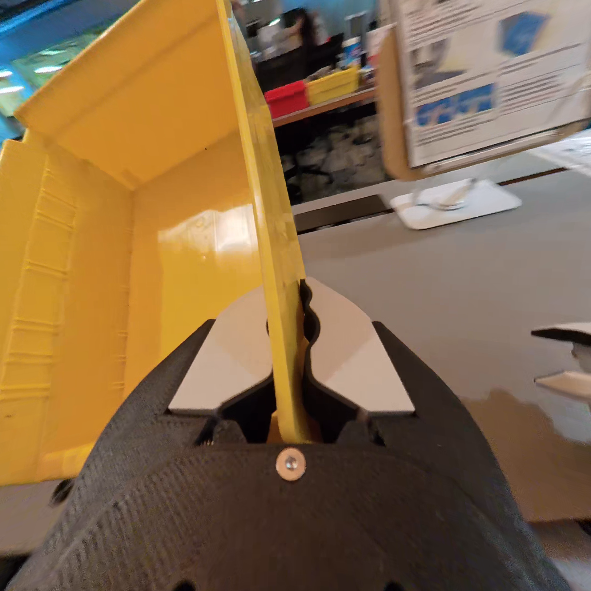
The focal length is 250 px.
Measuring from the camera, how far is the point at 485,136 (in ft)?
1.402

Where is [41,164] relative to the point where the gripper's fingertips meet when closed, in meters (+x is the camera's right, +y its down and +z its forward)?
(-0.218, -0.103, 0.070)

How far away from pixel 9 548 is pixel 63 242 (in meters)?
0.431

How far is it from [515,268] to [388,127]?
0.327m

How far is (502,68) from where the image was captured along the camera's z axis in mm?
396

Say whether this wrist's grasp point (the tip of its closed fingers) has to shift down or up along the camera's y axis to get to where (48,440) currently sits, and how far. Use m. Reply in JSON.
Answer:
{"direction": "down", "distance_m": 0.110}

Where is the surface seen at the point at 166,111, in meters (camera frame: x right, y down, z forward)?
(-0.119, -0.170, 0.229)

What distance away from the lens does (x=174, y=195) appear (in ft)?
0.842

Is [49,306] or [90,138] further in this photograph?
[90,138]

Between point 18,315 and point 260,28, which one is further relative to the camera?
point 260,28

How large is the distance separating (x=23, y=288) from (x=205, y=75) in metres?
0.222

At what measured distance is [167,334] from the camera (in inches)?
8.43

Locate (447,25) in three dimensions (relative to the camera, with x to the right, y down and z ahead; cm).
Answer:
(23.6, -41.9, 38.5)

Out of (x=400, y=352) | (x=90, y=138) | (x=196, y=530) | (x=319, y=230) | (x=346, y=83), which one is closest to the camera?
(x=196, y=530)

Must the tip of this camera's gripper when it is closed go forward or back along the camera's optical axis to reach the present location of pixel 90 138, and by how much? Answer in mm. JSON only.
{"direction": "forward", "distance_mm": 90}

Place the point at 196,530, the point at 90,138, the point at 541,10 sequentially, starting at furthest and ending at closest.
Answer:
the point at 541,10 > the point at 90,138 > the point at 196,530

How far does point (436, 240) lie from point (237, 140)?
17.64 inches

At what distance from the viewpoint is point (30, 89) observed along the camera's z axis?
4.656 meters

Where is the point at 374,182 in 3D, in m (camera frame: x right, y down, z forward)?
(0.735, -1.051, 2.298)

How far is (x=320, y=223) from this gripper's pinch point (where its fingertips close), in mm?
572

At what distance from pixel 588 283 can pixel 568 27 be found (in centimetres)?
38.9

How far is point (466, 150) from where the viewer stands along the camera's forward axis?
435 millimetres

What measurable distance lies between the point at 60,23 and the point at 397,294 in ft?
26.029

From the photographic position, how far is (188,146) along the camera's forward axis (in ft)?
0.837

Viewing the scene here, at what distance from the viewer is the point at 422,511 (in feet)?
0.143

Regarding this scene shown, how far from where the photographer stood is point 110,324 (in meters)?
0.225

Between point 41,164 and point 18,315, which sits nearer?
point 18,315
